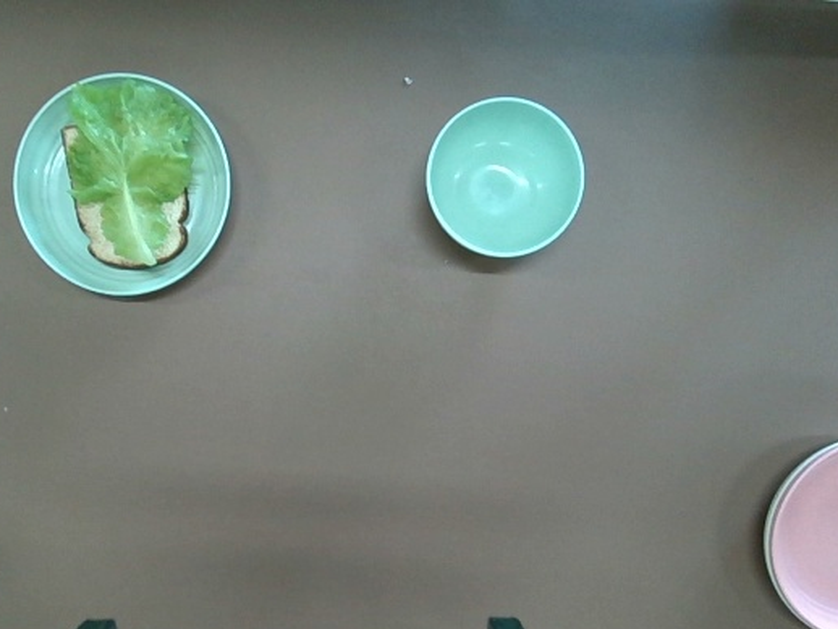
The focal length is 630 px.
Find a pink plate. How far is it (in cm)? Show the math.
Position in the image: (811, 526)
Endpoints: (810, 456), (810, 626)
Size in pixels = 626 - 456 = 170 px
Real size ≈ 15.9 cm
Distance from the camera = focal length × real size / size in pixels = 630 × 15.9 / 170 = 58.9 cm
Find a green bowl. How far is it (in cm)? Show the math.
Position in the image: (505, 160)
Endpoints: (504, 97), (504, 257)
Size in pixels = 257 - 97 = 160 px
Real size ≈ 13.5 cm
Distance from the camera = focal length × real size / size in pixels = 630 × 13.5 / 160 = 53.2 cm
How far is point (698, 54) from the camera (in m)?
0.570
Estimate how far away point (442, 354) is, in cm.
59.3
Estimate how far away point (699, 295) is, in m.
0.584
